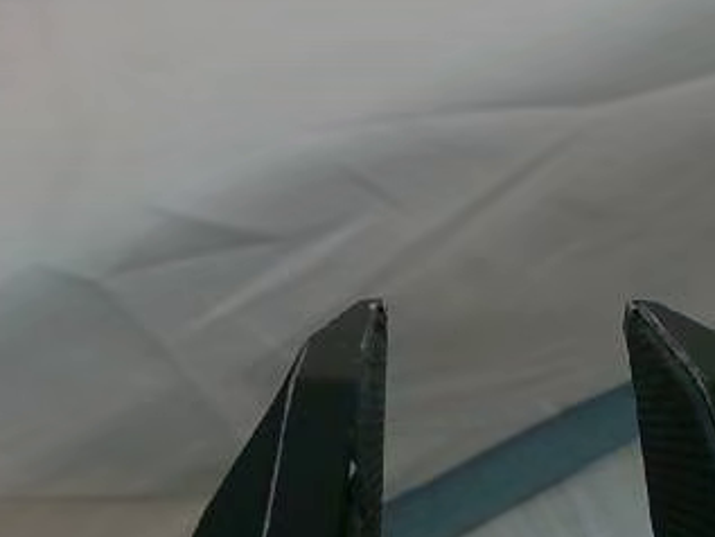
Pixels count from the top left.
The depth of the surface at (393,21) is 0.202m.
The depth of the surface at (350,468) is 0.080m.
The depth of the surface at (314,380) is 0.089m.
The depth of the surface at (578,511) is 0.553m.
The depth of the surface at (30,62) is 0.211m.
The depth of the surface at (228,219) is 0.195m.
